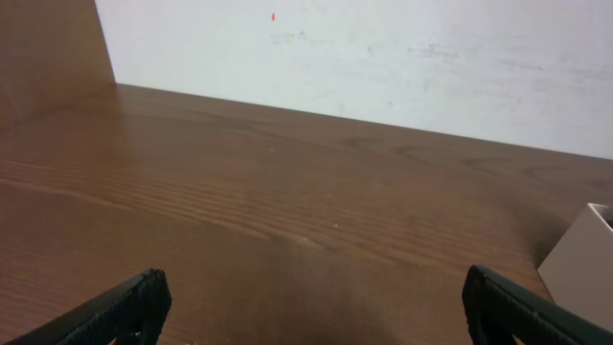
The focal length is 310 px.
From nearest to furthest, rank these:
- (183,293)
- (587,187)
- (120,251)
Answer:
(183,293) → (120,251) → (587,187)

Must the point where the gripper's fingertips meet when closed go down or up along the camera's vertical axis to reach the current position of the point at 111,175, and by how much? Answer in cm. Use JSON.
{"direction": "up", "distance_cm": 3.0}

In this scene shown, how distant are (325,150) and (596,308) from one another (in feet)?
1.170

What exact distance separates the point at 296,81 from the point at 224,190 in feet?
0.957

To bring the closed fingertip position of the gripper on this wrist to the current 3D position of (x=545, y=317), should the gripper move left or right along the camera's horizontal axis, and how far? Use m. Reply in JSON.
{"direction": "right", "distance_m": 0.050}

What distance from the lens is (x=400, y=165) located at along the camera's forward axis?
1.587 ft

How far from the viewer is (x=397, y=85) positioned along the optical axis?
56.3 cm

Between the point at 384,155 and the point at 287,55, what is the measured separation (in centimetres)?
25.8

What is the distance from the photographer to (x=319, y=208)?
38.1 centimetres

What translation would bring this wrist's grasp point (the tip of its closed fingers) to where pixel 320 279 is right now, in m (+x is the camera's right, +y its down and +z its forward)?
(0.012, 0.067, 0.200)

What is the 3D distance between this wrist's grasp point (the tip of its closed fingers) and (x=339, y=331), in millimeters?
187

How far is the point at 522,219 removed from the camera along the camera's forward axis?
39.5cm

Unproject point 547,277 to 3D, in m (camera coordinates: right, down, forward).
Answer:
(0.236, 0.103, 0.305)

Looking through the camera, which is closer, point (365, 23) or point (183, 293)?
point (183, 293)

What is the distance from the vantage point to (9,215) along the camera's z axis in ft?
1.082

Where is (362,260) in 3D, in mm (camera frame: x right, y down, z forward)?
(55, 89, 318)

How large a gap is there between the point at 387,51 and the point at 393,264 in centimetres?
37.7

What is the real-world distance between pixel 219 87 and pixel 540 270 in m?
0.592

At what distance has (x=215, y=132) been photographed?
0.521 meters

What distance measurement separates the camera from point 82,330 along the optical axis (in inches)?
2.40

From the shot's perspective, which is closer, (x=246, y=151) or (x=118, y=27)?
(x=246, y=151)

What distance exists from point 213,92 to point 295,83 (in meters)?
0.178

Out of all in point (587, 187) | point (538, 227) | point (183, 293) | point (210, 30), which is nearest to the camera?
point (183, 293)

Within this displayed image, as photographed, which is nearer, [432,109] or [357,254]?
[357,254]

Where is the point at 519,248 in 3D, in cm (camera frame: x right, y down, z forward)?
(24.0, 8.6, 35.1)

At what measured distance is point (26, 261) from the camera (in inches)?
11.21

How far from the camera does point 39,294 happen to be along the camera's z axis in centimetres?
25.8
